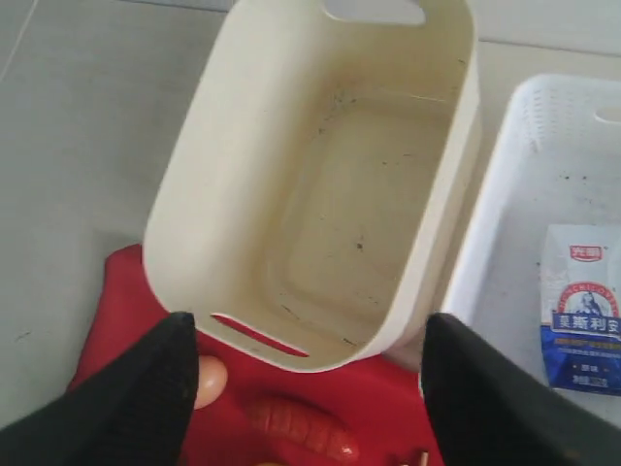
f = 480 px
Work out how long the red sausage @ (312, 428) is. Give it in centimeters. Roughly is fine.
9

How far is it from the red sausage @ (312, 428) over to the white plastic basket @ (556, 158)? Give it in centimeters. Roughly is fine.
27

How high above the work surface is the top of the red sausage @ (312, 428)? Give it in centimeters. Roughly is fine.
3

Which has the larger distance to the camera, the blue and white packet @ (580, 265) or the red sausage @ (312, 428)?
red sausage

